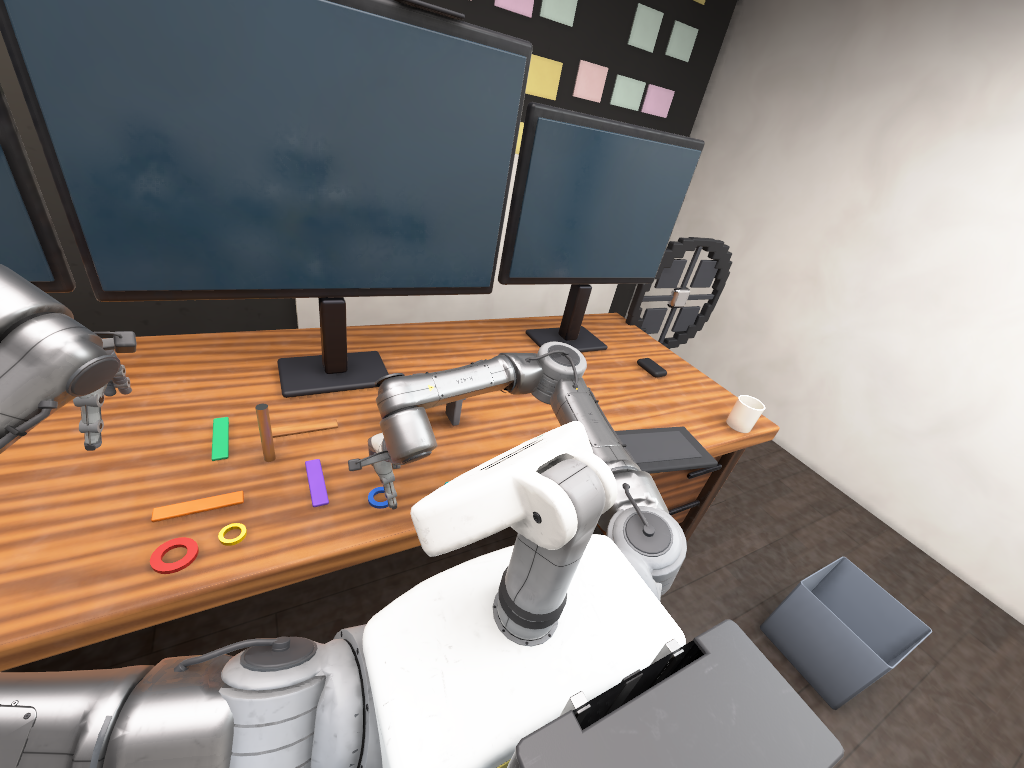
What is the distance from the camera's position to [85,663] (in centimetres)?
119.7

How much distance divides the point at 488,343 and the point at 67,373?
120.8cm

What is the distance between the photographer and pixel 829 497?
2.406 metres

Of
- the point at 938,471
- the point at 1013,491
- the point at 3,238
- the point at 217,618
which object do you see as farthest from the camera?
the point at 938,471

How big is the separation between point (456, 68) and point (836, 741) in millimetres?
1163

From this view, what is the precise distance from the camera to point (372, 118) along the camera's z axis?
0.910 metres

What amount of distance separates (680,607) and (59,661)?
6.404ft

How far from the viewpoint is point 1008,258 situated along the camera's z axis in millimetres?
1821

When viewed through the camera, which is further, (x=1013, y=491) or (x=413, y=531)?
(x=1013, y=491)

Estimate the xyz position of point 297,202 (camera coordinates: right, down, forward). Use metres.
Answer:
(-0.460, -0.389, 0.932)

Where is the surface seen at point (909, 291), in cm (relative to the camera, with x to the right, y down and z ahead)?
(193.2, -45.0, 211.2)

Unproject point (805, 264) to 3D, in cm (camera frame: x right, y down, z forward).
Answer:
(169.0, -68.8, 250.1)

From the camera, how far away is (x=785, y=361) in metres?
2.662

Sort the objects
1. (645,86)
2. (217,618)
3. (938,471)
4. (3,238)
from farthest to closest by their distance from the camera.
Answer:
(645,86) → (938,471) → (217,618) → (3,238)

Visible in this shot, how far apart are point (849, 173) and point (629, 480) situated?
258.1 cm

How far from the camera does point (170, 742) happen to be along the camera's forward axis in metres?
0.338

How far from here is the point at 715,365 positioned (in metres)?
3.087

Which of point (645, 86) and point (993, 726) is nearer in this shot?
point (993, 726)

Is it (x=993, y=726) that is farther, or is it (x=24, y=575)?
(x=993, y=726)

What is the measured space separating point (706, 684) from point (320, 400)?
1.054 meters

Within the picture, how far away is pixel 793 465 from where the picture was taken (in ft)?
8.528

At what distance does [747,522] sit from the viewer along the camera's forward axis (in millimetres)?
2126

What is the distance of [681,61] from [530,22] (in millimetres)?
1081
